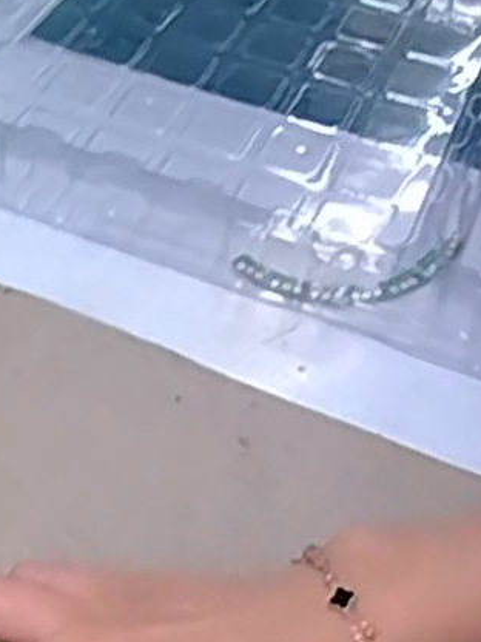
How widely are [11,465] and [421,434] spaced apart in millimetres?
155

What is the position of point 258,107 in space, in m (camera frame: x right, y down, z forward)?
(0.009, -0.106, 0.527)

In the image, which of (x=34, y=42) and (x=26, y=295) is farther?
(x=34, y=42)

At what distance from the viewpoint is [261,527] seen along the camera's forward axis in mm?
383

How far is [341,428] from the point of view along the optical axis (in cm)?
40.9

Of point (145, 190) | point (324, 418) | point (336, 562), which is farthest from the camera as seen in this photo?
point (145, 190)

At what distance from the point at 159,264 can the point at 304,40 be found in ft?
0.575

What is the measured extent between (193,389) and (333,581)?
0.432 feet

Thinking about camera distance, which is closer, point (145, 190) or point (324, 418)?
point (324, 418)

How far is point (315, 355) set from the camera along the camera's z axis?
1.410ft

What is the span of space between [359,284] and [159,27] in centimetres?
20.6

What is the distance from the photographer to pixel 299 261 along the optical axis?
18.03 inches

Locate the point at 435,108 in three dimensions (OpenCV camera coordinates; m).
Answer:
(0.095, -0.104, 0.527)

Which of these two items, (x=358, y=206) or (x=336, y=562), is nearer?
(x=336, y=562)

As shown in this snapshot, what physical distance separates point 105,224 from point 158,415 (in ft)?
0.335

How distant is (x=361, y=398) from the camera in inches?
16.51

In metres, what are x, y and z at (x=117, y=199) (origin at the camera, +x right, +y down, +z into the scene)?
(-0.054, -0.054, 0.467)

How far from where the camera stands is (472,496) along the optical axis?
39.8 cm

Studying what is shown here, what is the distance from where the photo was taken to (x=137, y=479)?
39.1cm

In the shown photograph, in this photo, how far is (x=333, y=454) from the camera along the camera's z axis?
1.325ft

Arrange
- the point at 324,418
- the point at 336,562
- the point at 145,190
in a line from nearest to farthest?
the point at 336,562 < the point at 324,418 < the point at 145,190

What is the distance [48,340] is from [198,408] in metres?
0.068

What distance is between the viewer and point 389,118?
20.73 inches
